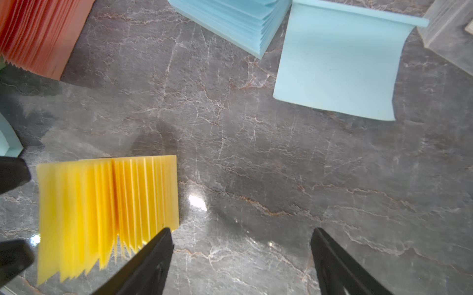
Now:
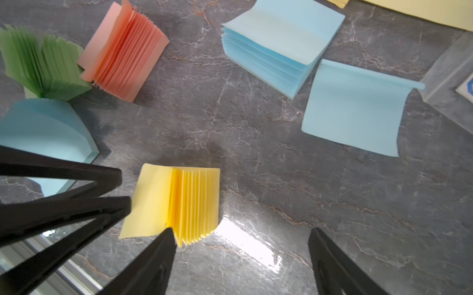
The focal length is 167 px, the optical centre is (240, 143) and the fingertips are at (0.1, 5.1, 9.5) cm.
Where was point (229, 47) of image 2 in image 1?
out of view
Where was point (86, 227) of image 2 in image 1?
out of view
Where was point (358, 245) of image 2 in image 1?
[348, 234]
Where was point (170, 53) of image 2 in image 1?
[101, 11]
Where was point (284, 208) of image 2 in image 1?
[257, 197]
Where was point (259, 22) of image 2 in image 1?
out of view
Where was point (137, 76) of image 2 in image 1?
[56, 42]
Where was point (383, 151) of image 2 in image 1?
[376, 115]
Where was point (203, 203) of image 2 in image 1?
[157, 200]
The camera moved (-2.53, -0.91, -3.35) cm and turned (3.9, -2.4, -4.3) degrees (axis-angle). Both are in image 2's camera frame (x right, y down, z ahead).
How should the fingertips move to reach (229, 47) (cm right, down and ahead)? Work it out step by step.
Same point in image 1: out of view, so can't triangulate
Depth by eye ≈ 14.9 cm
Right of the camera ≈ -1.0 cm
Down from the camera ≈ -8.1 cm
From the fingertips = (right, down, depth) - fingertips = (-1.0, -8.1, 14.9) - (0.1, 5.1, 9.5) = (-1.1, -13.2, 5.4) cm
Would closing now pinch that exact spot? no
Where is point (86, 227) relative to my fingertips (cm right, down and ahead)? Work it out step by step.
Same point in image 1: out of view, so can't triangulate
Depth by eye ≈ 10.5 cm
Right of the camera ≈ -9.8 cm
Down from the camera ≈ 4.9 cm
From the fingertips = (right, down, depth) - fingertips = (-9.8, 4.9, 10.5) - (0.1, 5.1, 9.5) = (-9.9, -0.2, 1.0) cm
Would closing now pinch that exact spot? no
